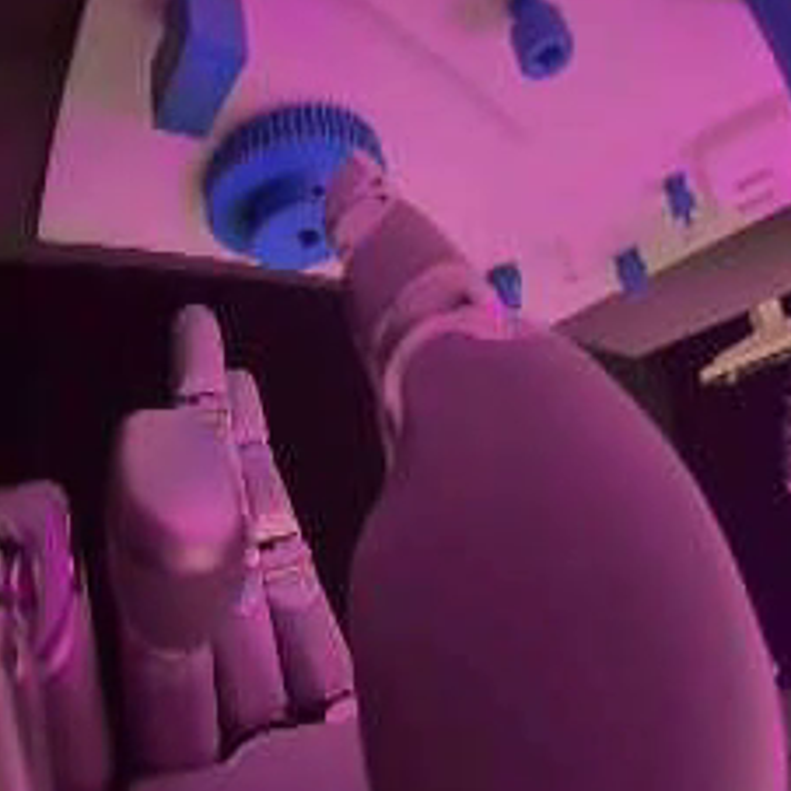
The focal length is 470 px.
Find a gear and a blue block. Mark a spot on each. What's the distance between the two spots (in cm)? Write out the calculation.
Gear: at (281, 183), depth ≈ 13.3 cm
Blue block: at (201, 40), depth ≈ 7.0 cm
Difference across the image ≈ 0.6 cm
Depth difference = 13.3 - 7.0 = 6.3 cm
Straight-line distance = sqrt(difference across the image^2 + depth difference^2) = sqrt(0.6^2 + 6.3^2) = 6.3 cm
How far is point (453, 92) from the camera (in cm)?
12.5
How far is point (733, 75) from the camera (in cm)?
12.1
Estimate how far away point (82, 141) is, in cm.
10.6
